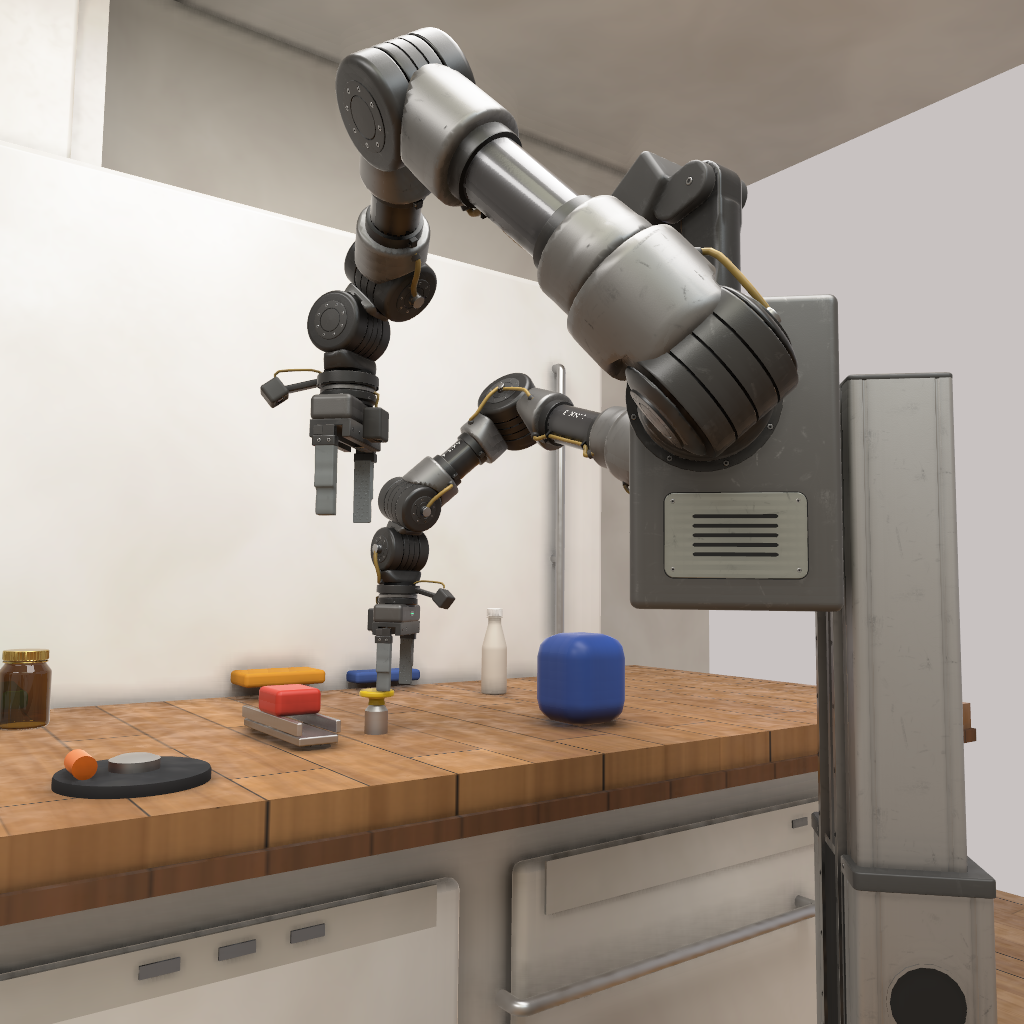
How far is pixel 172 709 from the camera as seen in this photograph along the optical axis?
160.5cm

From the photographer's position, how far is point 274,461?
73.77 inches

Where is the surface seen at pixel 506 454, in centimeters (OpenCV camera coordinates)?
(-1.4, -14.5, 223.3)

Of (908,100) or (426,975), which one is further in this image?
(908,100)

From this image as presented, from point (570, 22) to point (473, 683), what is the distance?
178.6cm

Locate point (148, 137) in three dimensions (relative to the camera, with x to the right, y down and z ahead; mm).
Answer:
(-935, -964, 2284)

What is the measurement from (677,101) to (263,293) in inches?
64.17

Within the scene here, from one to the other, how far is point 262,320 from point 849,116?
82.90 inches

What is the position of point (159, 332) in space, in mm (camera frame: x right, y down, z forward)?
(-695, -354, 1750)

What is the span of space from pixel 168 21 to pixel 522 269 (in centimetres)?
123.6

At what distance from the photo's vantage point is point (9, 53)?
65.65 inches

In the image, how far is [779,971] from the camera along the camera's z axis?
1471 millimetres

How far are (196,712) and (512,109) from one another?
217.3cm

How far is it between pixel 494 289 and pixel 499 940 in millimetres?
1549

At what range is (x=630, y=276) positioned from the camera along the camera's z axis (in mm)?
641

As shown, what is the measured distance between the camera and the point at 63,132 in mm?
1715

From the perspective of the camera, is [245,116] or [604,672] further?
[245,116]

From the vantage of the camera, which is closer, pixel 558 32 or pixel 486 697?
pixel 486 697

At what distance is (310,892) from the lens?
104.0 centimetres

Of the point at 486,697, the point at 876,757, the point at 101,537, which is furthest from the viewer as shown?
the point at 486,697

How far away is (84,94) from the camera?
180.3 centimetres

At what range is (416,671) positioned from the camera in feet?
6.525

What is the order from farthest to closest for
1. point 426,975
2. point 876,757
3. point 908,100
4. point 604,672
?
point 908,100 > point 604,672 > point 426,975 > point 876,757
